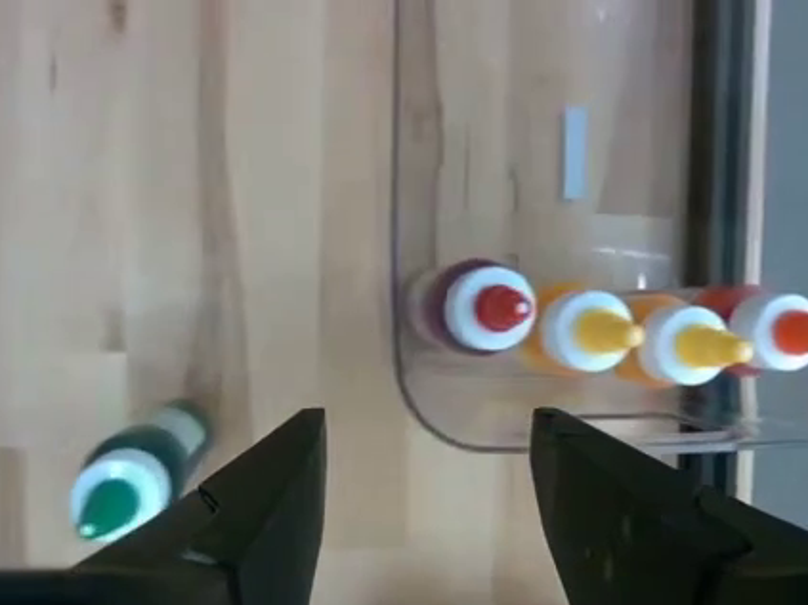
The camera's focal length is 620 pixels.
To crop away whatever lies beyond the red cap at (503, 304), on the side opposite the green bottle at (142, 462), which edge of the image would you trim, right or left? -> Right
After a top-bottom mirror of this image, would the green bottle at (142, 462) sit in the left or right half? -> Left
